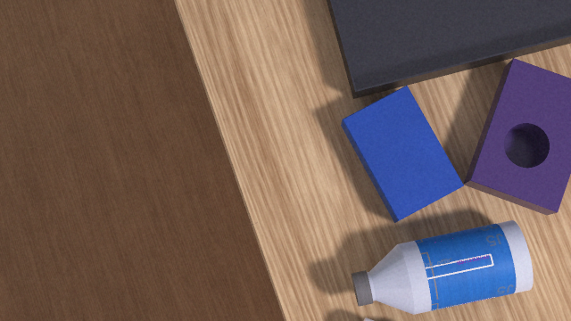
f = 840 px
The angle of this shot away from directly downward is 8°.
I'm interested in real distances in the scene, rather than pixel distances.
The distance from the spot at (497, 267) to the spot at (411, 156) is 12.4 cm.
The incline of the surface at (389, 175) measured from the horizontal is 0°.
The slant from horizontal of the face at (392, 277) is 34°.
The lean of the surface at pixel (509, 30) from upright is 90°.
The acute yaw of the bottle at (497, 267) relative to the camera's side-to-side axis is 12°.
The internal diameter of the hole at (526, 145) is 4.1 cm.
